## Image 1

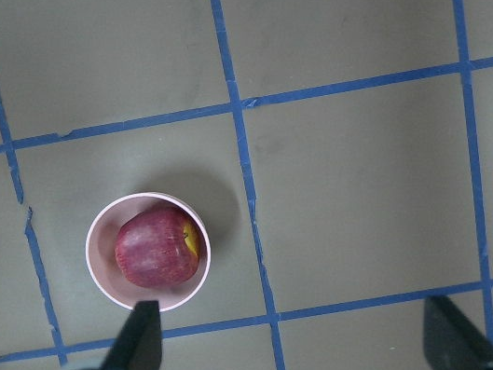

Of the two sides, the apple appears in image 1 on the left.
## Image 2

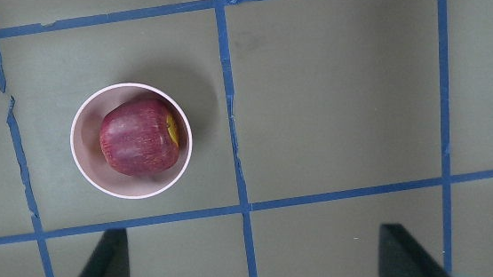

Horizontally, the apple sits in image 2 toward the left.
